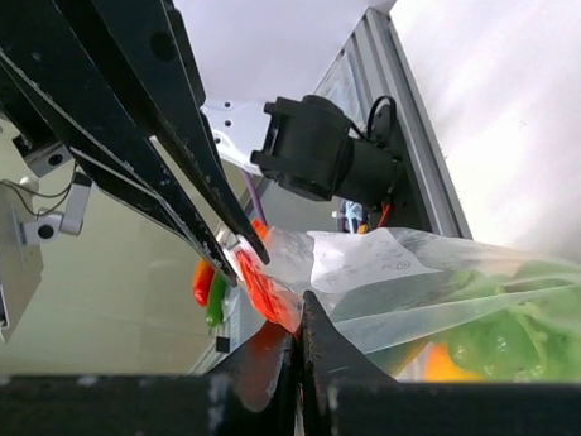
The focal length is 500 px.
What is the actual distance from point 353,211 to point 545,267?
1.061ft

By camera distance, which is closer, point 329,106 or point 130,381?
point 130,381

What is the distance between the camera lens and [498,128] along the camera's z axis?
0.408m

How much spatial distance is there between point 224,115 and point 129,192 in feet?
0.883

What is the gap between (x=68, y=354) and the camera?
1877 millimetres

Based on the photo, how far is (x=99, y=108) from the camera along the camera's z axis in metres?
0.164

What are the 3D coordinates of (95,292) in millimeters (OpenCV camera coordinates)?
(-742, 284, 1876)

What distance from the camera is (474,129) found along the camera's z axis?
435 mm

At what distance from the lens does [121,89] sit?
0.173m

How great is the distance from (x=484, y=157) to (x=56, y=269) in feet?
5.790

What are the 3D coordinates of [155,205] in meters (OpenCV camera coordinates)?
(-0.055, -0.005, 0.202)

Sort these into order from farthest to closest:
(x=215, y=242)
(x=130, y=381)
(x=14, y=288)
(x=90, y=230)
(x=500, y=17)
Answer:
(x=90, y=230) > (x=14, y=288) > (x=500, y=17) > (x=215, y=242) > (x=130, y=381)

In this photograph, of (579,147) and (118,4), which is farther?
(579,147)

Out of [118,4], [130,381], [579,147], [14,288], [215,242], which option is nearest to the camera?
[130,381]

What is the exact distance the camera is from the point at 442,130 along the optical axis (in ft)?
1.561

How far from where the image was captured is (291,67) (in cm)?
78.6

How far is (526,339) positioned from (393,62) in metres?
0.442

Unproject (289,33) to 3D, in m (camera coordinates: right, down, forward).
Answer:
(-0.001, -0.271, 0.741)

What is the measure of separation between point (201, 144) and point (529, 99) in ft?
1.007

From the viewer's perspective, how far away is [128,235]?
1.890m

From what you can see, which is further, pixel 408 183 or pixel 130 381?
pixel 408 183

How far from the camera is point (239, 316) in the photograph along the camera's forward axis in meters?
0.837

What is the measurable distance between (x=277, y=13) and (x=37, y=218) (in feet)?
1.543
